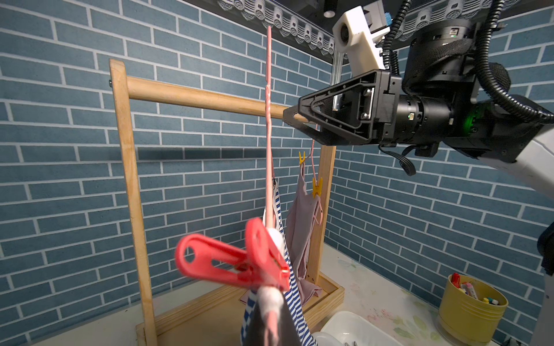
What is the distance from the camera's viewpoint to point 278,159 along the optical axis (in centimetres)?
84.7

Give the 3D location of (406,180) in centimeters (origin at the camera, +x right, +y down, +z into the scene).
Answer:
(52.8, -1.7, 75.4)

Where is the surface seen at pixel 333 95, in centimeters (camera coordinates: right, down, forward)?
(6.9, -9.2, 21.2)

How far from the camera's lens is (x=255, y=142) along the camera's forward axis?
0.756m

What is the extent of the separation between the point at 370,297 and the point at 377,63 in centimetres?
73.0

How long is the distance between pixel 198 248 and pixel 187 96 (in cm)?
31.2

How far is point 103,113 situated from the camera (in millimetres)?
481

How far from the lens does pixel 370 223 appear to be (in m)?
0.882

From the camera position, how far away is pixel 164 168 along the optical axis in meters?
0.589

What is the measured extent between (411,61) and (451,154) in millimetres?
584

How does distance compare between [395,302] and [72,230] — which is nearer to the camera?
[72,230]

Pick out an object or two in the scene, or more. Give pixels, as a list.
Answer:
- yellow clothespins (316,186)

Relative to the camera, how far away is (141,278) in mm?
335

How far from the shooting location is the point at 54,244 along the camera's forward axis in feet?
1.584

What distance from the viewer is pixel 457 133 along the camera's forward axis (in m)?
0.231

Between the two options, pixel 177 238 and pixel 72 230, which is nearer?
pixel 72 230

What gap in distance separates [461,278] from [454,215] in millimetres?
185

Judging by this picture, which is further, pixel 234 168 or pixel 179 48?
pixel 234 168
